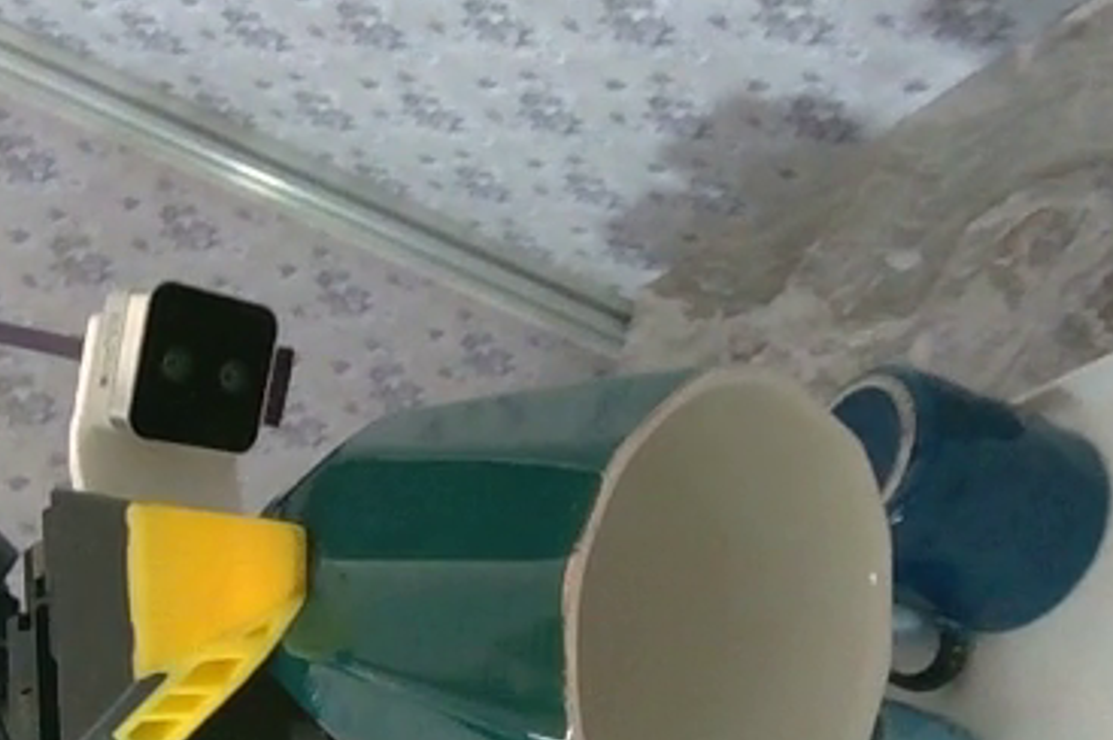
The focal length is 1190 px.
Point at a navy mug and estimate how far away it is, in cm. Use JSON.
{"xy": [990, 492], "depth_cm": 43.2}
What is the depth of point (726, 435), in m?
0.19
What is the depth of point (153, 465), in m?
0.31
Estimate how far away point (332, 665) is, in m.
0.23
